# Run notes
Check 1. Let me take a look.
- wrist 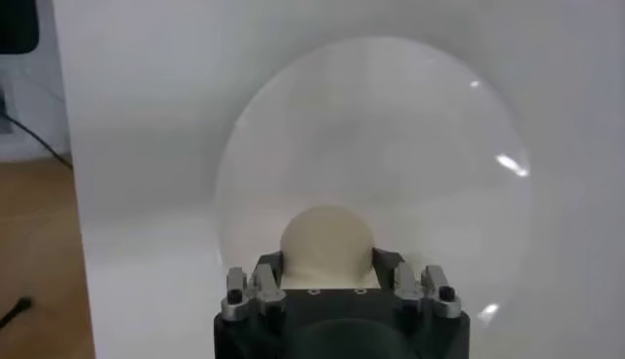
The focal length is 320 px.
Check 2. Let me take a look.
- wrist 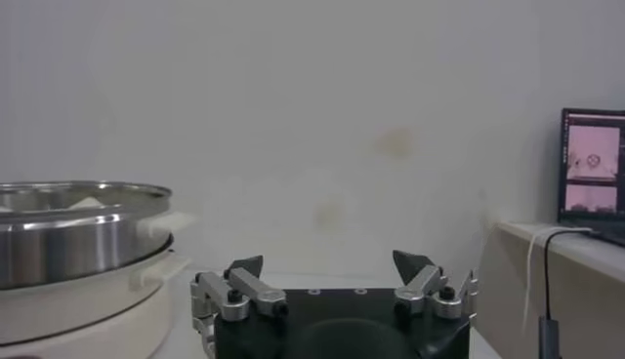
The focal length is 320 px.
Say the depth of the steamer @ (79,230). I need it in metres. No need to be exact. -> 0.33
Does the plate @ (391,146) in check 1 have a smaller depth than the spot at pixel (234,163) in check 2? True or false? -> true
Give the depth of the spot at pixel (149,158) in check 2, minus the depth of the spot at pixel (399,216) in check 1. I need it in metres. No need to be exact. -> 0.44
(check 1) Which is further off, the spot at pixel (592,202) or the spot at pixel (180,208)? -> spot at pixel (592,202)
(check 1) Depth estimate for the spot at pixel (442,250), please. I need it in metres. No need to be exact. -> 0.33
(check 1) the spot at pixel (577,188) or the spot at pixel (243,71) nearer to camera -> spot at pixel (243,71)
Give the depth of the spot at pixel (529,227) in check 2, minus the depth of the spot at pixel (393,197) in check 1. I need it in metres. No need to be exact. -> 0.37
